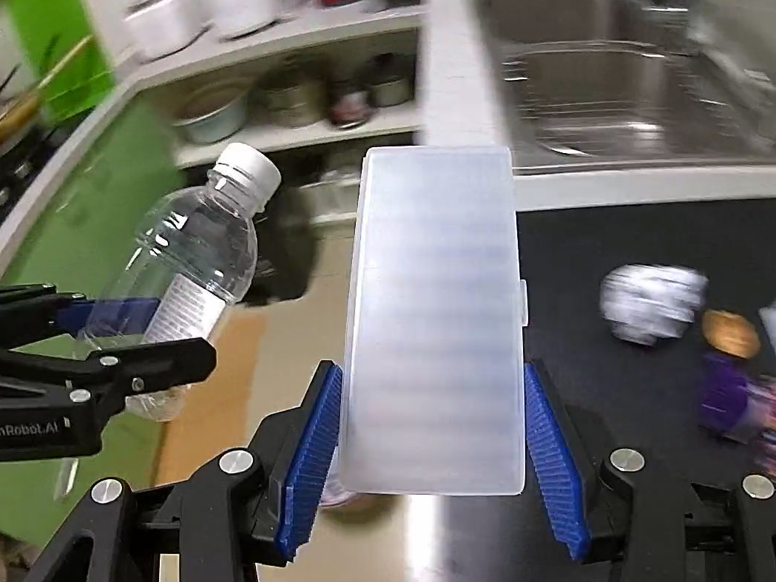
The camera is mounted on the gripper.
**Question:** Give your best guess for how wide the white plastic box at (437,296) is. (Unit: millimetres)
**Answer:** 47 mm

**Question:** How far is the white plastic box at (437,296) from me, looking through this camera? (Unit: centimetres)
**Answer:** 12.1 cm

